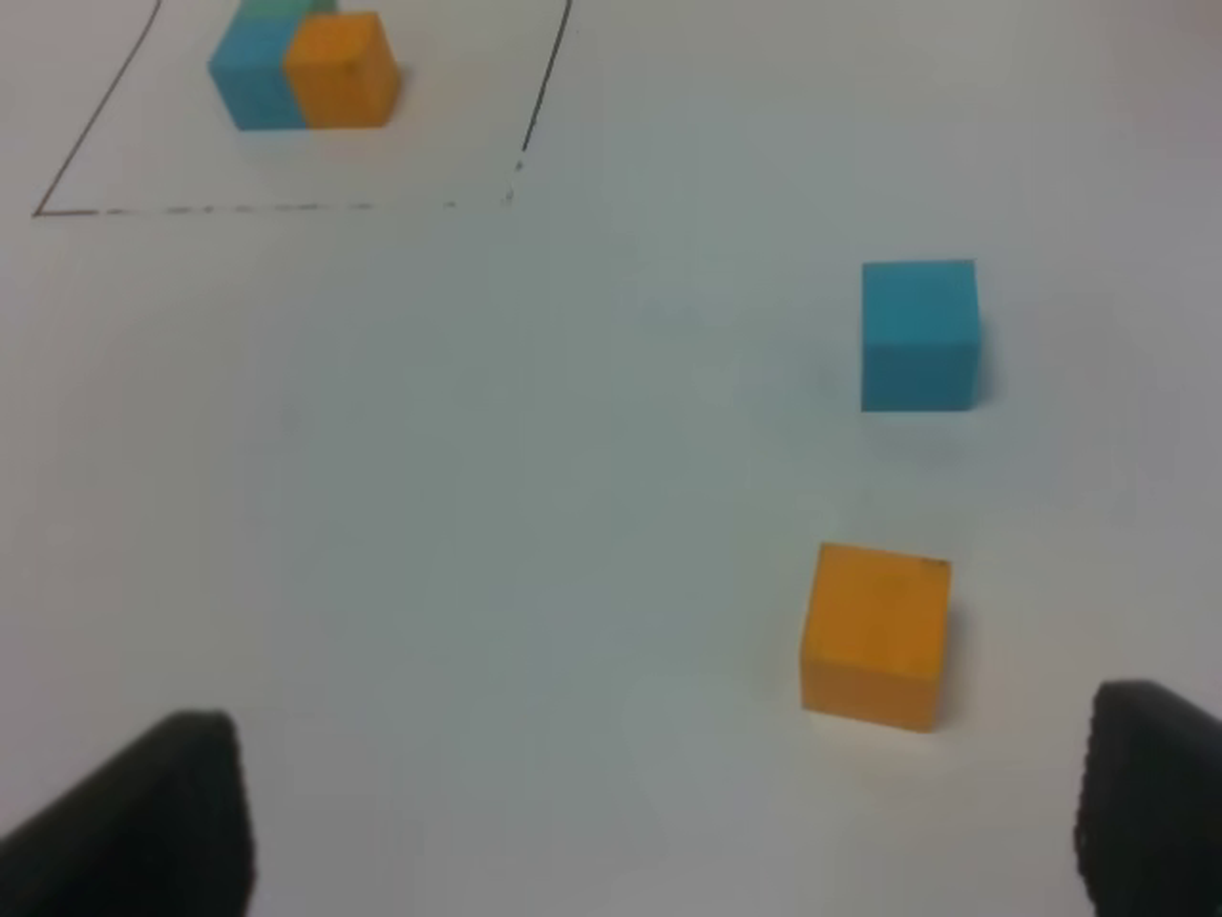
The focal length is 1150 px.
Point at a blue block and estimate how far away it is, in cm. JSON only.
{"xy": [923, 335], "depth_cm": 40.9}
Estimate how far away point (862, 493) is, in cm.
42.2
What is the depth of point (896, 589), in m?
0.35
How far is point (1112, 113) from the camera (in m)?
0.53
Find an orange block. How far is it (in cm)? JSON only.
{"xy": [875, 621], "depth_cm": 34.8}
